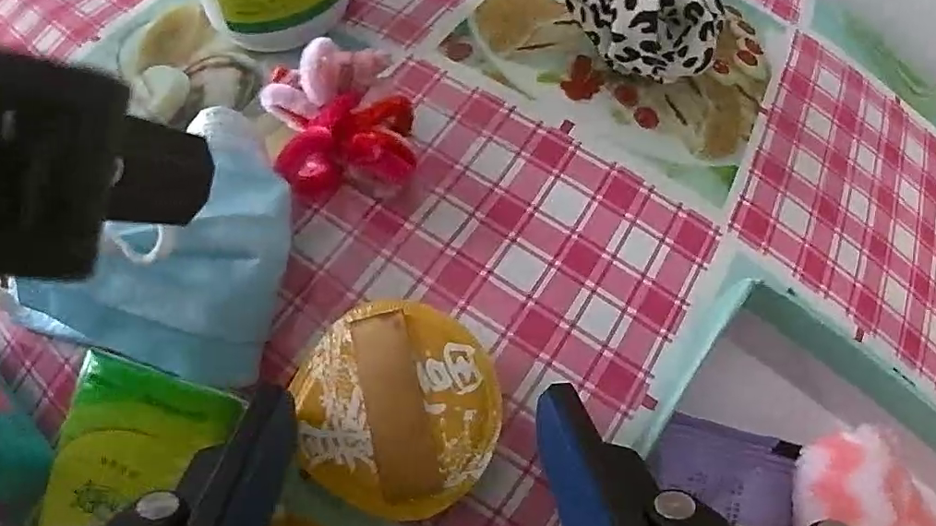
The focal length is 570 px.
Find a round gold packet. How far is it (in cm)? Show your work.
Pixel: (394, 389)
Edge pixels: (312, 352), (485, 467)
Apparent size = sqrt((485 - 312)**2 + (467 - 352)**2) = 208 px
Real size ~ 4.7 cm
Depth = focal length * real size / apparent size = 570 * 4.7 / 208 = 12.9 cm
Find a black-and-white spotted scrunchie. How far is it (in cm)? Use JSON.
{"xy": [641, 3], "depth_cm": 13.8}
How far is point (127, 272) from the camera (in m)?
0.128
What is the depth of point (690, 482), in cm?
11.1
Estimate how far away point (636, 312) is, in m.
0.149
